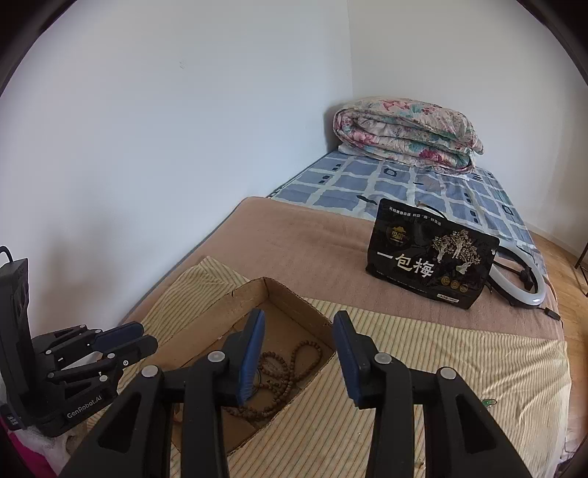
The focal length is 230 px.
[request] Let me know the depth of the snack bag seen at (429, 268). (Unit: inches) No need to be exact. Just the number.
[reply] 14
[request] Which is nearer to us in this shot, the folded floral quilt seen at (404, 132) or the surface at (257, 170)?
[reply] surface at (257, 170)
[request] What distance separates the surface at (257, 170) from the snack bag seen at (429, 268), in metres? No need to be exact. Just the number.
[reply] 0.56
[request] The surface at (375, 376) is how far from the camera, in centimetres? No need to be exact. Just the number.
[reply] 7
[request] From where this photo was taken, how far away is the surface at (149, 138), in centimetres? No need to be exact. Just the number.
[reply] 33
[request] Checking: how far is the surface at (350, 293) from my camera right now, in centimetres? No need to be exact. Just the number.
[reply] 40
